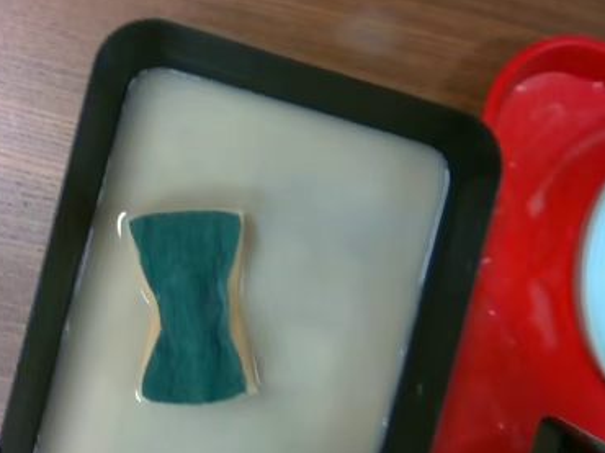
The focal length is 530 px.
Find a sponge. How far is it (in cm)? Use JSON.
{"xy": [197, 372], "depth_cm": 23.9}
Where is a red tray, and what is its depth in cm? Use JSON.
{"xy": [582, 95], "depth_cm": 28.5}
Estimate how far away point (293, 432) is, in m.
0.272
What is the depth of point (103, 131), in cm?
24.6
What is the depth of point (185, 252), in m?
0.237
